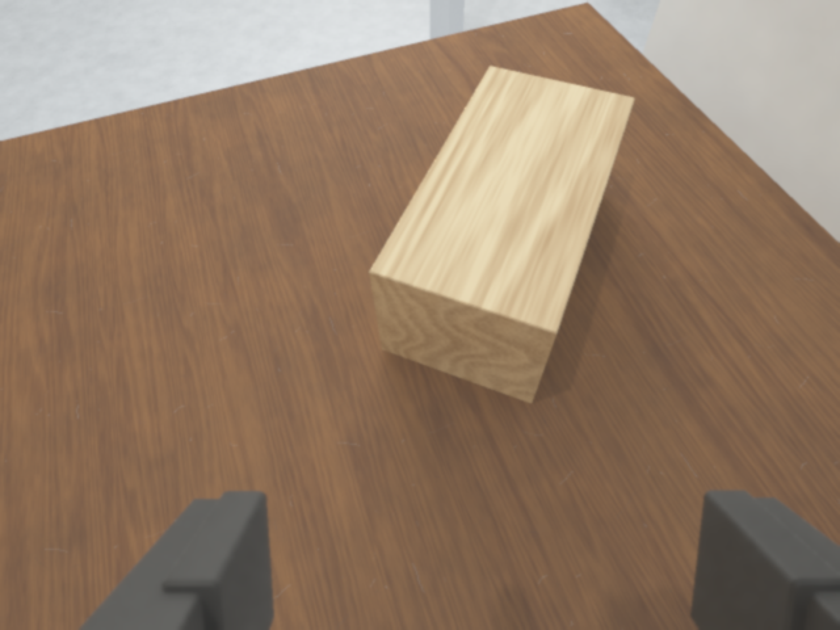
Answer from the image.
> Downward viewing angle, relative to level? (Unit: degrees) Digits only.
57
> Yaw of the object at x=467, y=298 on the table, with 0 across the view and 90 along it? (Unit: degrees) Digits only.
67
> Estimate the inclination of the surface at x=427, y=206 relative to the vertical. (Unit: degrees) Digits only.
90
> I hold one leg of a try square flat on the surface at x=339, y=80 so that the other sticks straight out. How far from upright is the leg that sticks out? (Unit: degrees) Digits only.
0
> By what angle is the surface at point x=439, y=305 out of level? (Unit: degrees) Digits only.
90
